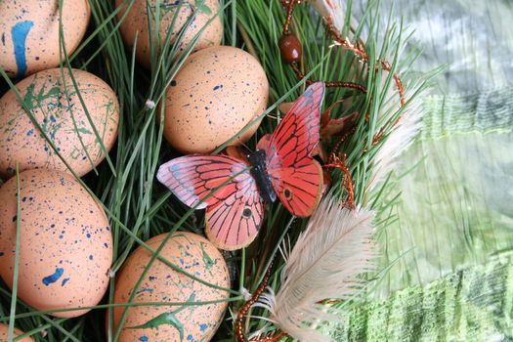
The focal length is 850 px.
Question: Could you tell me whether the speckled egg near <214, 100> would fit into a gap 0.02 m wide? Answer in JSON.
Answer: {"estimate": false}

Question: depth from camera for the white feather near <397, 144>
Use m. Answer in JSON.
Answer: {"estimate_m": 0.400}

